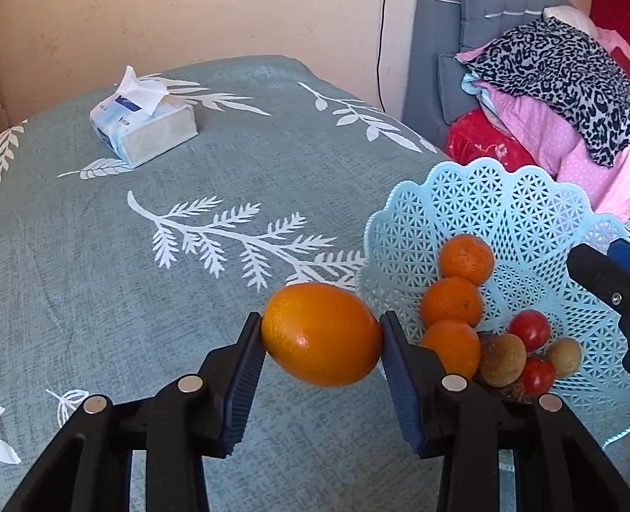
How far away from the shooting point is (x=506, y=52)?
3.528ft

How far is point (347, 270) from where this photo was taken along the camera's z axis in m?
0.24

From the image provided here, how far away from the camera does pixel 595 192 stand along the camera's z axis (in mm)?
823

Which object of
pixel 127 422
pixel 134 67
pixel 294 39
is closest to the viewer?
pixel 127 422

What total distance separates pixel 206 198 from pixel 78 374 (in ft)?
0.60

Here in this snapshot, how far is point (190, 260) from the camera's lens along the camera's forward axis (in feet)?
0.77

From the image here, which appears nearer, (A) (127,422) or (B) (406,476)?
(A) (127,422)

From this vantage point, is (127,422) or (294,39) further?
(294,39)

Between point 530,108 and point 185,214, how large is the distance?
1291mm

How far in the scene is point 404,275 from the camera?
0.699ft

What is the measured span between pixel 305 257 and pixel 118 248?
15.5cm

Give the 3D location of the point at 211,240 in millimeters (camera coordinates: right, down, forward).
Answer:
(-80, -12, 249)

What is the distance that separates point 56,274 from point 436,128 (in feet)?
5.16

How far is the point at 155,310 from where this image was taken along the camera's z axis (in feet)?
0.68

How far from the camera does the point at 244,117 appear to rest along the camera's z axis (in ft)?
1.25

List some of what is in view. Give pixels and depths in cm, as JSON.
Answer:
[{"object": "teal leaf-print table", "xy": [110, 257], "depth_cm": 23.2}, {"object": "light blue lattice fruit basket", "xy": [514, 203], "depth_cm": 23.0}, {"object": "tissue pack", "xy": [143, 125], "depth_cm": 28.9}]

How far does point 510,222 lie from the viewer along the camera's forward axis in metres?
0.23

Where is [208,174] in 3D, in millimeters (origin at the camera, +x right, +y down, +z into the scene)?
(-104, -78, 304)
